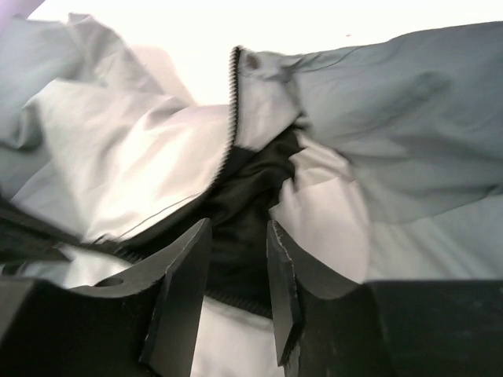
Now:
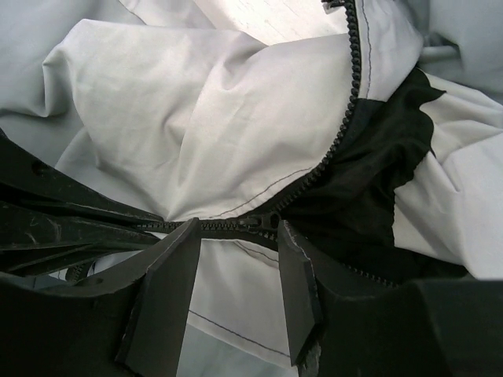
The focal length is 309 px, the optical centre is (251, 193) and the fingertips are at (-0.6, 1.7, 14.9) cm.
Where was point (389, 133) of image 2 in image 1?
[261, 173]
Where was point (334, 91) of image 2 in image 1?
[219, 139]
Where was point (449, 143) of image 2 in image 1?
[305, 182]
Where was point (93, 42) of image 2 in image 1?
[59, 95]
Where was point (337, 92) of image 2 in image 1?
[221, 140]
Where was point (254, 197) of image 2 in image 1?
[147, 219]
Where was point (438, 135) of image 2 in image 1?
[298, 176]
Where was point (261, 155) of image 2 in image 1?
[160, 183]
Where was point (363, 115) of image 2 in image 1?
[240, 158]
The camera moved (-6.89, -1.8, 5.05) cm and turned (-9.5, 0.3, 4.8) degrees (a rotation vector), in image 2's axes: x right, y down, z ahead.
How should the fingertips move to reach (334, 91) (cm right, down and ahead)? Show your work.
In image 1: (219, 139)
Lens distortion: small
Without the rotation = (219, 139) rotated by (9.5, -0.3, -4.8) degrees = (209, 87)
Parallax in x = 209 − 334 = -125 px
Pixels from centre = 209 − 251 = -42 px
Depth = (focal length × move right − pixels from centre × move ahead) ÷ parallax = (309 × (-6.89) − (-42) × 5.05) ÷ (-125) = (-2129.01 − (-212.1)) ÷ (-125) = -1916.91 ÷ (-125) = 15.3 cm
Right of the camera = (x − centre x) × depth ÷ focal length = (334 − 251) × 15.3 ÷ 309 = 4.1 cm
Down from the camera = (y − centre y) × depth ÷ focal length = (91 − 193) × 15.3 ÷ 309 = -5.1 cm
Offset = (right, down, depth) − fingertips = (4.1, -5.1, 15.3) − (-0.6, 1.7, 14.9) = (4.7, -6.8, 0.4) cm
Between the fingers? no
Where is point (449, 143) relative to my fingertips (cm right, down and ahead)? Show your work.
In image 1: (305, 182)
Lens distortion: small
Without the rotation = (305, 182) rotated by (9.5, -0.3, -4.8) degrees = (301, 125)
Parallax in x = 301 − 449 = -148 px
Pixels from centre = 301 − 251 = 50 px
Depth = (focal length × move right − pixels from centre × move ahead) ÷ parallax = (309 × (-6.89) − 50 × 5.05) ÷ (-148) = (-2129.01 − 252.5) ÷ (-148) = -2381.51 ÷ (-148) = 16.1 cm
Right of the camera ≈ 10.5 cm
Down from the camera ≈ -2.6 cm
Offset = (right, down, depth) − fingertips = (10.5, -2.6, 16.1) − (-0.6, 1.7, 14.9) = (11.1, -4.3, 1.2) cm
Between the fingers? no
